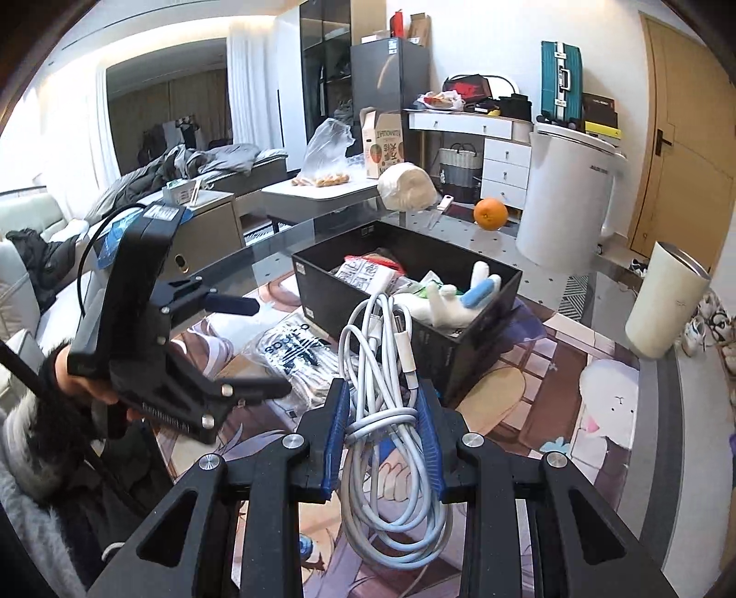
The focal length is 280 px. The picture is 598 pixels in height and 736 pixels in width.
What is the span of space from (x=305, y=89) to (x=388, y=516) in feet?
11.158

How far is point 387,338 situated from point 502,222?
443mm

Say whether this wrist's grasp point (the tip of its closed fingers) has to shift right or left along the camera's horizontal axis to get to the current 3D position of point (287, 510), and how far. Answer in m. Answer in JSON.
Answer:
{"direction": "left", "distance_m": 0.023}

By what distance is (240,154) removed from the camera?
159.8 cm

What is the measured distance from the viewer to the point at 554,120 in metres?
1.206

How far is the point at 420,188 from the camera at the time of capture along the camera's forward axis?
0.549 m

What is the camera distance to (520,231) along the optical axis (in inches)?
16.87

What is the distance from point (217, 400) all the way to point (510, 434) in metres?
0.202

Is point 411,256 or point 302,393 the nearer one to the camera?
point 302,393

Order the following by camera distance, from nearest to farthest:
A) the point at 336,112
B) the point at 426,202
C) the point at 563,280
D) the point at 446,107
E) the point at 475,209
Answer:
1. the point at 563,280
2. the point at 475,209
3. the point at 426,202
4. the point at 446,107
5. the point at 336,112

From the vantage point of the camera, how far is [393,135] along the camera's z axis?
1142 millimetres

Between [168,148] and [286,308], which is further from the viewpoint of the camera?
[168,148]

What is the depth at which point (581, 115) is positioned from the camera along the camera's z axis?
1081mm

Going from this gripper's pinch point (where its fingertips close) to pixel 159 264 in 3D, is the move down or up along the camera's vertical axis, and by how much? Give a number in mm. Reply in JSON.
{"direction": "up", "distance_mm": 65}

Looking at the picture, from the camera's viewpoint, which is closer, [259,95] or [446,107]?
[446,107]

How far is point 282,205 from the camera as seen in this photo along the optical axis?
118.9 centimetres

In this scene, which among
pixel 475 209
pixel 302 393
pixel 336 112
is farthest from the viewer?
pixel 336 112

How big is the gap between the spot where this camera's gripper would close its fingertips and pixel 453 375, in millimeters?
67

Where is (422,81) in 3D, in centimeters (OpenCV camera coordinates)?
(34.8, -204.9, 178.0)

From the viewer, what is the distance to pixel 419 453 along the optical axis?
0.103m

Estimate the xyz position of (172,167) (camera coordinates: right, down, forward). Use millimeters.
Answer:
(-1513, -1096, 1394)

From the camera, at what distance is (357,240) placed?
30.4 cm

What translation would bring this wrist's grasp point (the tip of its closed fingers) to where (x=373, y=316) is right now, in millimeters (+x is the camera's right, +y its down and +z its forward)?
(-5, -38, 11)

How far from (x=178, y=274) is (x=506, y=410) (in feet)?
2.634

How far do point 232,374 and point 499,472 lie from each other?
0.241 metres

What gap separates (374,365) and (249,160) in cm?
199.8

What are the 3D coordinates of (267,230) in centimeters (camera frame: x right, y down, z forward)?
(-74.3, -57.6, 167.7)
